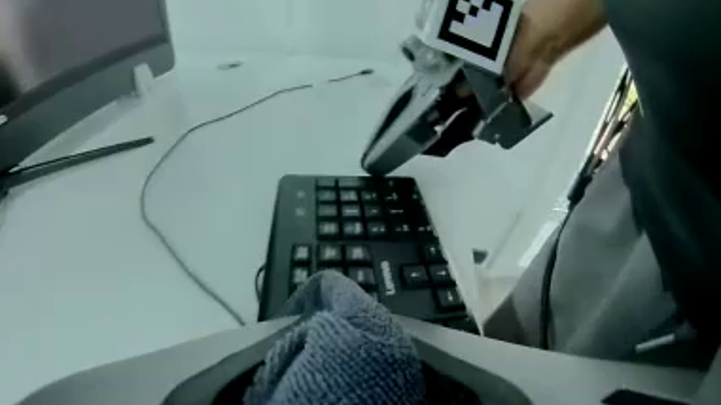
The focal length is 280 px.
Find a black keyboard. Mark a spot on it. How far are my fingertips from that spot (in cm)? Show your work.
Where the fingertips would meet: at (350, 307), depth ≈ 11.0 cm
Black keyboard: at (368, 229), depth ≈ 21.7 cm
Forward = object depth − fingertip depth = 21.7 − 11.0 = 10.7 cm
Right of the fingertips ≈ 2.1 cm
Down from the fingertips ≈ -1.2 cm
Total distance = √(forward² + right² + down²) = √(10.7² + 2.1² + (-1.2)²) = 11.0 cm
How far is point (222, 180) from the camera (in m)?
0.296
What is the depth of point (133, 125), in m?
0.397
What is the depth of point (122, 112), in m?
0.439
